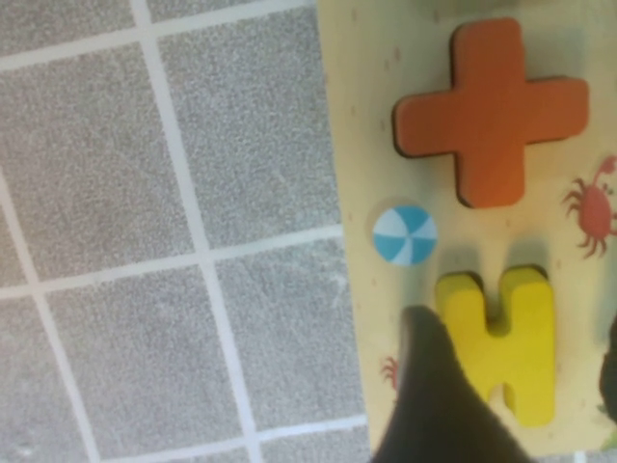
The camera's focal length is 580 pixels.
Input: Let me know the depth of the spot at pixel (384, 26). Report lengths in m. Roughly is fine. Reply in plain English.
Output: The camera is separated from the spot at pixel (384, 26) by 0.10 meters.
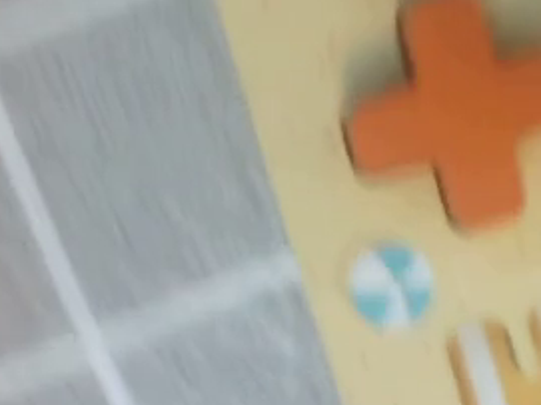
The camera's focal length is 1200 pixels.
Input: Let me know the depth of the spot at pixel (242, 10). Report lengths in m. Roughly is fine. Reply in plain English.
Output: The camera is separated from the spot at pixel (242, 10) by 0.18 meters.
